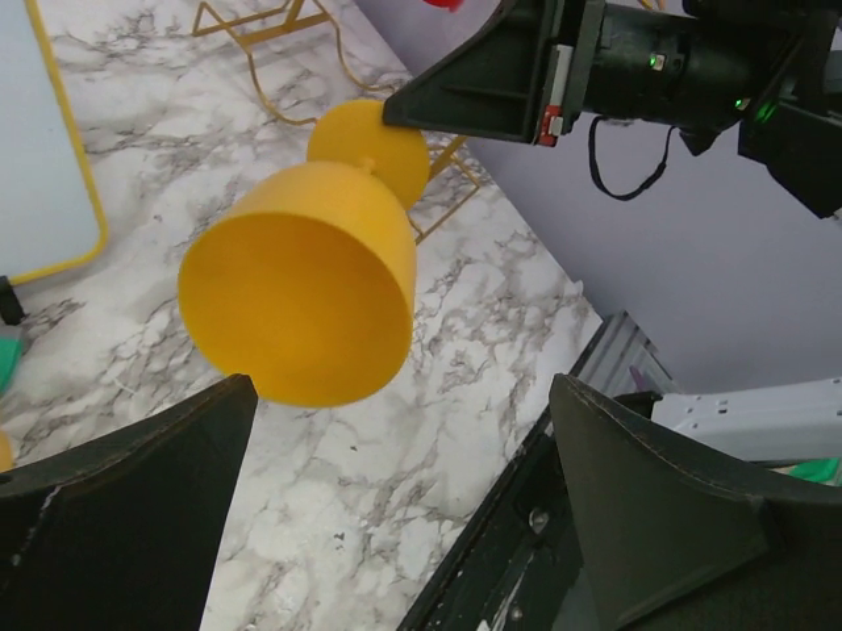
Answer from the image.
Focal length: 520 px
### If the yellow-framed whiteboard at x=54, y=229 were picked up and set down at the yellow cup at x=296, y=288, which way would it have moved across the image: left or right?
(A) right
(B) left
(A) right

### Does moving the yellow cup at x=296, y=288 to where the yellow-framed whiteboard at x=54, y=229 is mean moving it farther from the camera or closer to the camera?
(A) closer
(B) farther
(B) farther

